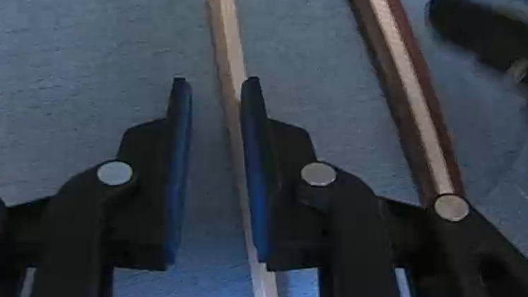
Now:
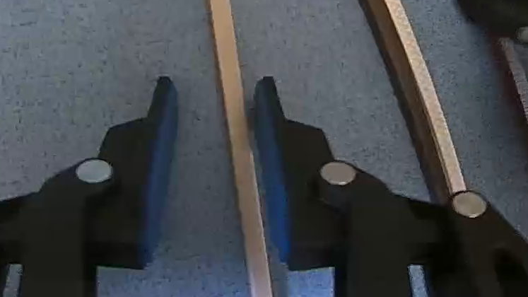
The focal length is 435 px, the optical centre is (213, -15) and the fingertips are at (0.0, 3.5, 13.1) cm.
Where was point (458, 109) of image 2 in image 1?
[445, 113]
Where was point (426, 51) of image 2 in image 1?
[415, 59]
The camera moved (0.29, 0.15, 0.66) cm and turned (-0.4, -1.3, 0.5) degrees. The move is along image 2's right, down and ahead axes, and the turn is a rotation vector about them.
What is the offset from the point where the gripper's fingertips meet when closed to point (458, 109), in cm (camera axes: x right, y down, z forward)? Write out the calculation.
Same point in image 1: (445, 113)
Lens distortion: too large to triangulate
Depth by eye ≈ 12.6 cm
Right of the camera ≈ 8.3 cm
Down from the camera ≈ 4.2 cm
Offset = (right, down, depth) − fingertips = (8.3, 4.2, 12.6) − (0.0, 3.5, 13.1) = (8.3, 0.7, -0.5) cm
Between the fingers? no
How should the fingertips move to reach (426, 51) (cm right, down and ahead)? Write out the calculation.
Same point in image 1: (415, 59)
Lens distortion: too large to triangulate
Depth by eye ≈ 13.5 cm
Right of the camera ≈ 7.3 cm
Down from the camera ≈ 2.3 cm
Offset = (right, down, depth) − fingertips = (7.3, 2.3, 13.5) − (0.0, 3.5, 13.1) = (7.3, -1.2, 0.4) cm
Between the fingers? no
